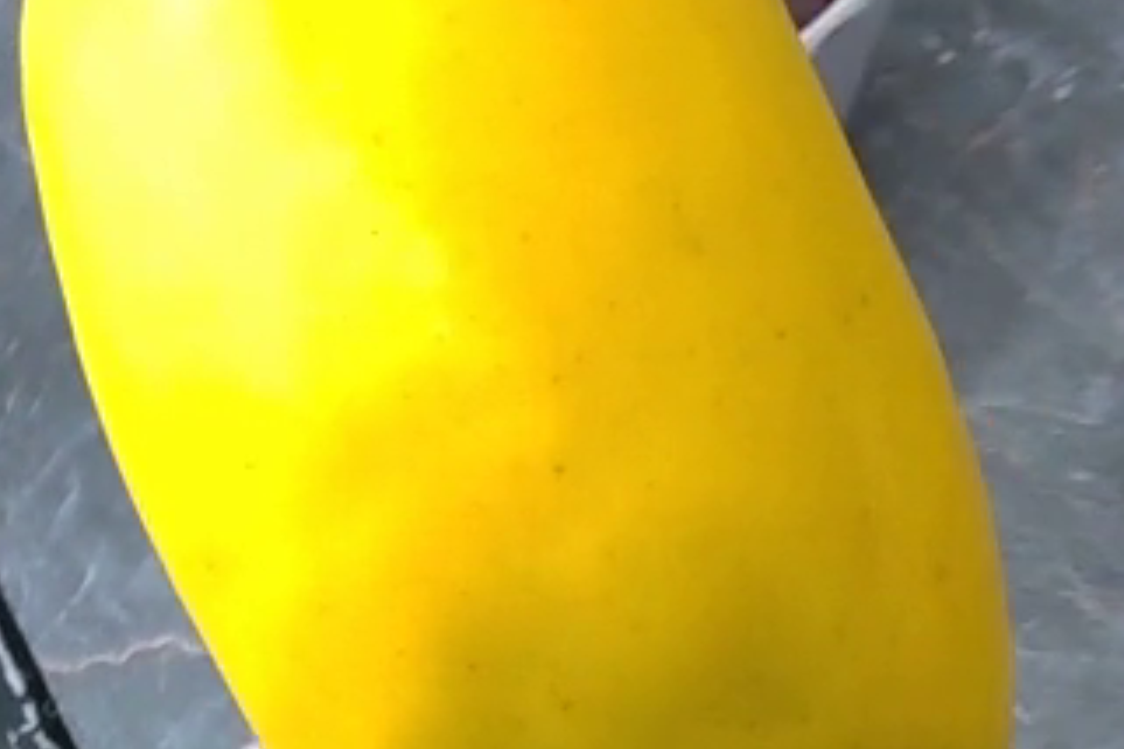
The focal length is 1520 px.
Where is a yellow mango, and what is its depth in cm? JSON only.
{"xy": [516, 365], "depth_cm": 8.7}
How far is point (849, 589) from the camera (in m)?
0.10
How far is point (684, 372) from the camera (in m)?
0.09
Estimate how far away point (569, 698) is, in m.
0.10
